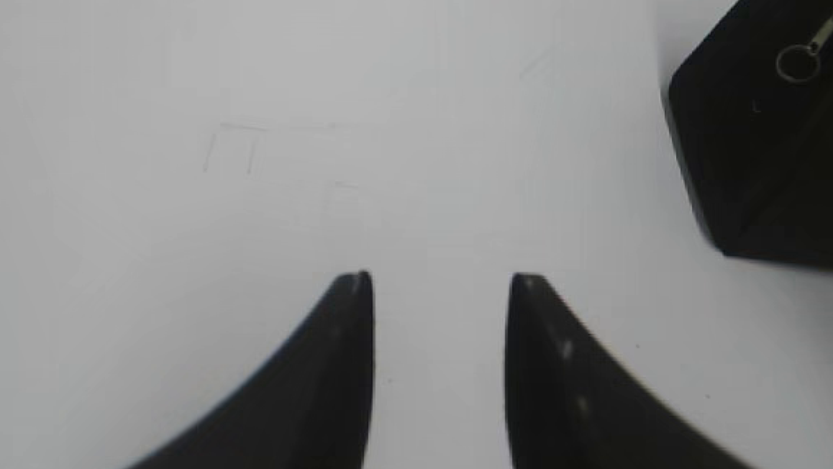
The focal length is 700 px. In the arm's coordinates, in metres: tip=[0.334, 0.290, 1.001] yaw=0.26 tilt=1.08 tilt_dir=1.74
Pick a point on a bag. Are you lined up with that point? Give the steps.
Bag: pixel (787, 143)
Spot straight below the gripper: below the image
Gap right in the image ≈ 0.196 m
Gap up in the image ≈ 0.174 m
Image right, in the arm's axes = (cos(yaw), sin(yaw)) = (cos(0.26), sin(0.26)) = (0.966, 0.257)
Image up, in the arm's axes = (-sin(yaw), cos(yaw)) = (-0.257, 0.966)
Move = gap right · image right + gap up · image up = 0.196 · (0.966, 0.257) + 0.174 · (-0.257, 0.966) = (0.145, 0.218) m
Target = tip + move = (0.334, 0.290) + (0.145, 0.218) = (0.479, 0.508) m
Distance to move = √(0.145² + 0.218²) = 0.262 m
Lined up (within 0.02 m)? 0.262 ≥ 0.02, so no
